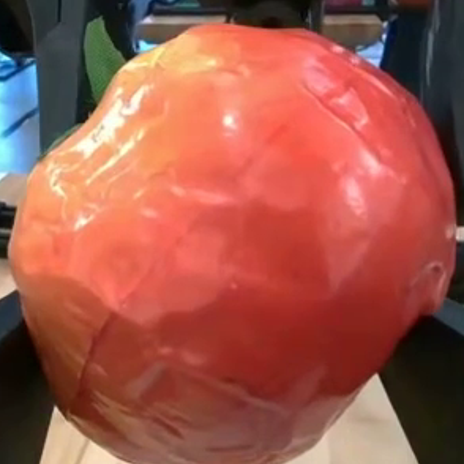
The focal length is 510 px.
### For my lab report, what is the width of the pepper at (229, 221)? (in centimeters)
~7.3 centimeters.

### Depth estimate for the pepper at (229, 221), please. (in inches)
~2.5 inches.

